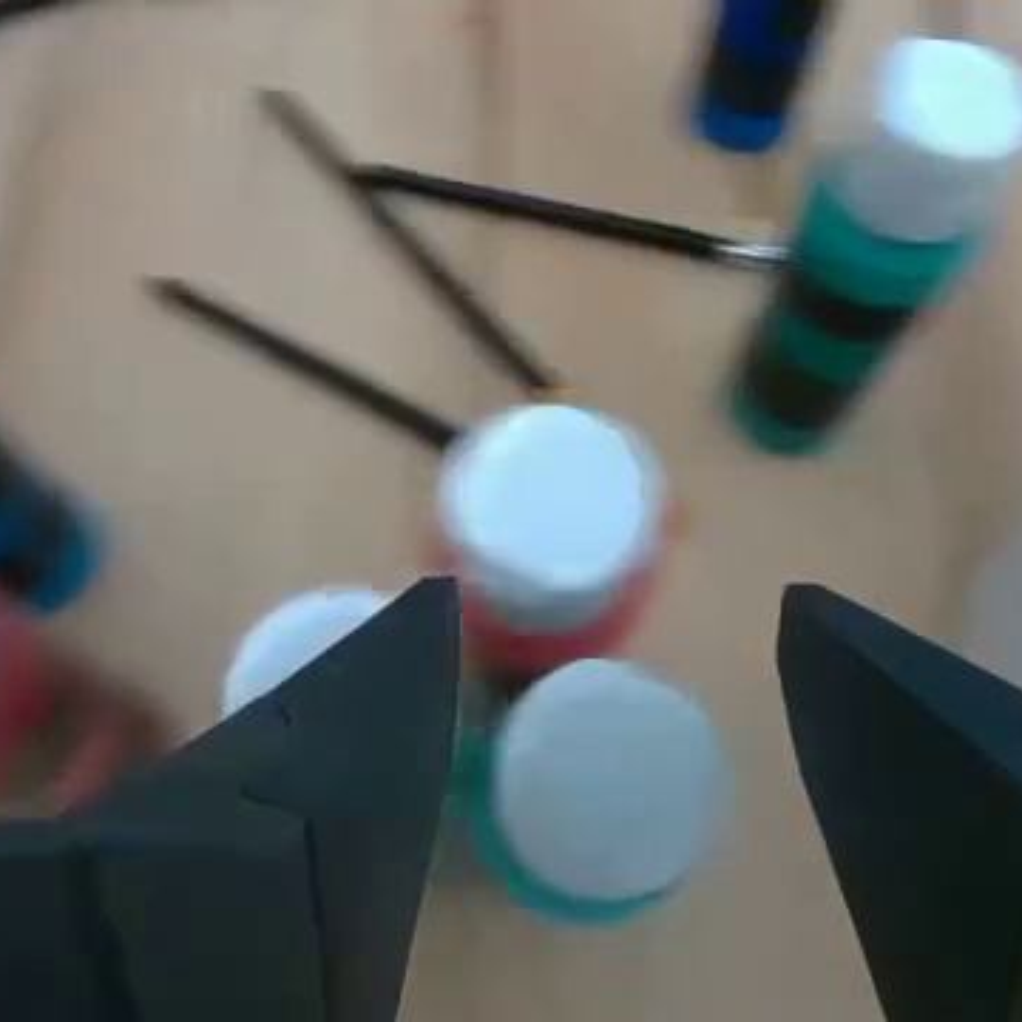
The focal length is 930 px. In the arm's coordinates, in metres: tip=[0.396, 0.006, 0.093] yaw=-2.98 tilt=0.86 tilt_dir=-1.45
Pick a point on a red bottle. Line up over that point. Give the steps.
Red bottle: at (552, 540)
Where the gripper would land: (635, 674)
Gap right in the image: about -0.009 m
Gap up in the image: about 0.017 m
Image right, in the arm's axes = (cos(yaw), sin(yaw)) = (cos(-2.98), sin(-2.98)) = (-0.987, -0.161)
Image up, in the arm's axes = (-sin(yaw), cos(yaw)) = (0.161, -0.987)
Move = gap right * image right + gap up * image up = -0.009 * (-0.987, -0.161) + 0.017 * (0.161, -0.987) = (0.012, -0.015) m
New position = tip + move = (0.396, 0.006) + (0.012, -0.015) = (0.408, -0.009) m
Distance to move = sqrt(0.012^2 + (-0.015)^2) = 0.019 m
Lined up to begin with (within 0.02 m)? 0.019 < 0.02, so yes
